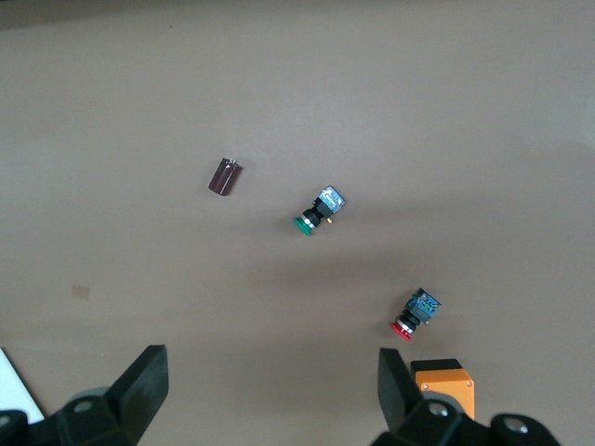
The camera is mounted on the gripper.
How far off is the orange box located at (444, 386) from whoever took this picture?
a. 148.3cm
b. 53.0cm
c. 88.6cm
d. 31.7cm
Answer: b
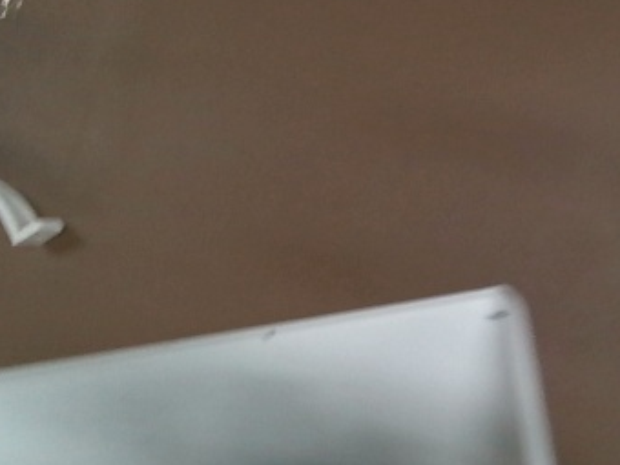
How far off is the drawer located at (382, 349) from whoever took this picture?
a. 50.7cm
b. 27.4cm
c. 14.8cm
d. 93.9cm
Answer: b
